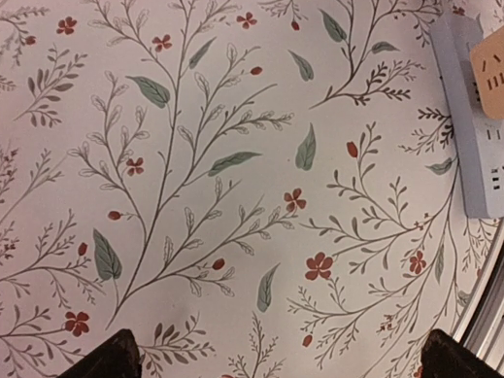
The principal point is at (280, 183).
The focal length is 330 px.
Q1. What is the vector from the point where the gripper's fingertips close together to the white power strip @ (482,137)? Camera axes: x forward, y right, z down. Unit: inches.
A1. (5.0, 6.0, -3.4)

